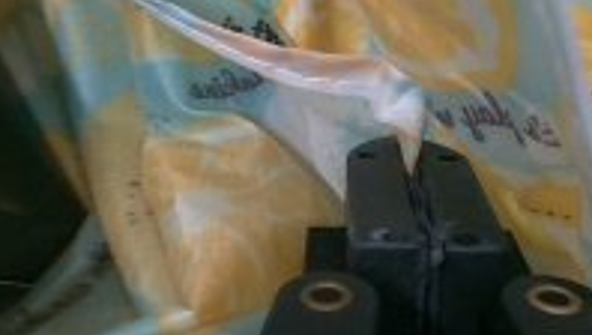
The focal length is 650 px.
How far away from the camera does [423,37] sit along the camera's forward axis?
0.112m

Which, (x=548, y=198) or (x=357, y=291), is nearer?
(x=357, y=291)

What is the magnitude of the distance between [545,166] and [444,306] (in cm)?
3.7

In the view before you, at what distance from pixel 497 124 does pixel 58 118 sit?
0.272 ft

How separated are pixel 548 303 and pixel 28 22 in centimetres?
11.5

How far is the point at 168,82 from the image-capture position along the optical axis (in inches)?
4.97

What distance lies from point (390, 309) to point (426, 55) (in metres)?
0.051

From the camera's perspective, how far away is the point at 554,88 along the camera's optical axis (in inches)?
3.91

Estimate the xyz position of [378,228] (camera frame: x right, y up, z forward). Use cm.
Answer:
(1.0, -0.7, 7.9)

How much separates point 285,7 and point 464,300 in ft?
0.226

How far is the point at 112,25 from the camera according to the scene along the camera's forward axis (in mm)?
131

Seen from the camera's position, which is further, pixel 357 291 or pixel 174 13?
pixel 174 13

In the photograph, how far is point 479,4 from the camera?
0.105 metres

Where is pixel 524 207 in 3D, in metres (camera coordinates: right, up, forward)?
(0.037, -0.006, 0.102)

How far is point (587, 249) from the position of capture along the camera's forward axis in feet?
0.311

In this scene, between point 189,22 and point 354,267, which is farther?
point 189,22

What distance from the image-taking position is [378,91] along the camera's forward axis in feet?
0.376

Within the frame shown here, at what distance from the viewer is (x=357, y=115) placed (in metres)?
0.117

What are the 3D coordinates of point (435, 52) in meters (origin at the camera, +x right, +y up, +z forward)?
(0.024, 0.020, 0.111)

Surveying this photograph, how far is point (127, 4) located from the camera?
0.131 metres
